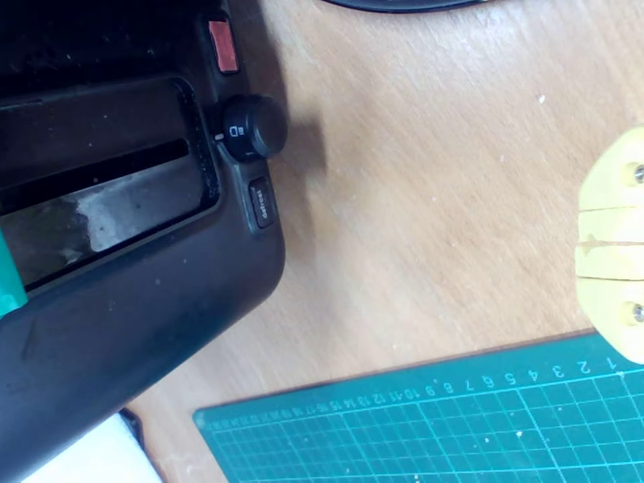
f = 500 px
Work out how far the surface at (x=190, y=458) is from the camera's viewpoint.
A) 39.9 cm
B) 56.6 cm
B)
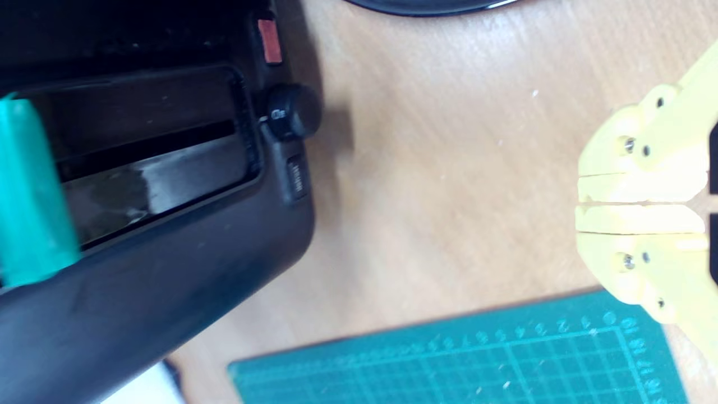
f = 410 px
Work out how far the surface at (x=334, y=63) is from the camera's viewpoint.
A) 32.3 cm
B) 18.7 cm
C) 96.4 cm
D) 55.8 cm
A)
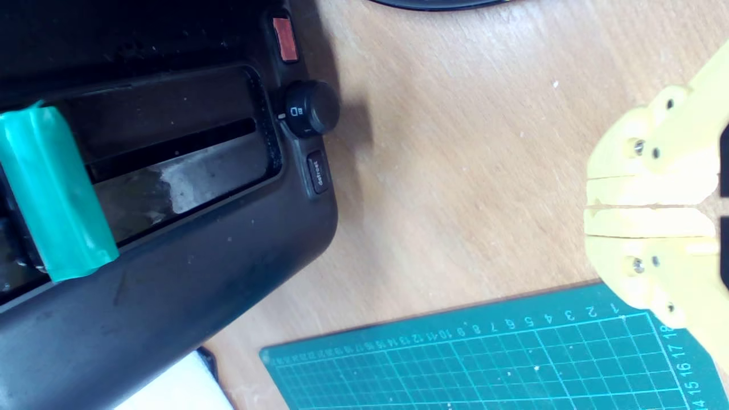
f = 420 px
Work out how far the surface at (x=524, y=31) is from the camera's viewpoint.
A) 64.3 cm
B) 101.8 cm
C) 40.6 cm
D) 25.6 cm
D)
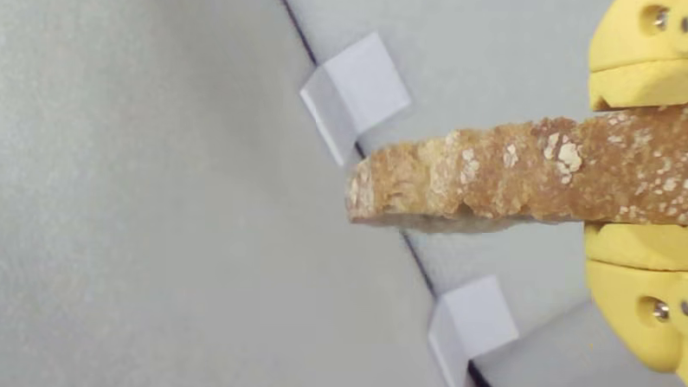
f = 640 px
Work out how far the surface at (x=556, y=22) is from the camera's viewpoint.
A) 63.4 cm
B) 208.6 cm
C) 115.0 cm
A)
